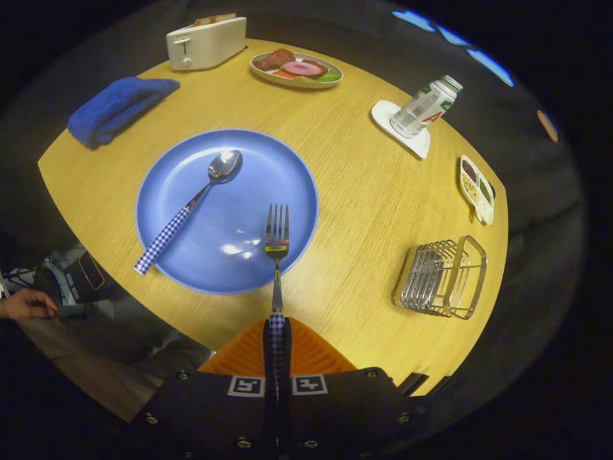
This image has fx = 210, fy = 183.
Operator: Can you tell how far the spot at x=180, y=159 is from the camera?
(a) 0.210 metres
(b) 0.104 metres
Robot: (a)
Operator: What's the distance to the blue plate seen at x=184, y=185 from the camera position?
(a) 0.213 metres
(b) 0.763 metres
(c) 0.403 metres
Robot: (a)
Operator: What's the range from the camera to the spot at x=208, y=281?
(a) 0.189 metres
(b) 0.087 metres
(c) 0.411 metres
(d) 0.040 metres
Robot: (a)
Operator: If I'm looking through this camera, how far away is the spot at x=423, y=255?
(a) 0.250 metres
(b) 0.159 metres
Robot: (a)
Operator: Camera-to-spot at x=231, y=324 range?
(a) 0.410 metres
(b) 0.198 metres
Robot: (b)
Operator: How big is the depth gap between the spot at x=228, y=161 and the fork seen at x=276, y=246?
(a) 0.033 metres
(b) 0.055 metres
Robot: (a)
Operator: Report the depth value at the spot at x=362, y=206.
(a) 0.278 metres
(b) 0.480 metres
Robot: (a)
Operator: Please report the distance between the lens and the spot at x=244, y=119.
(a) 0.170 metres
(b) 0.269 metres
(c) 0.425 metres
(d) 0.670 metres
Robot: (b)
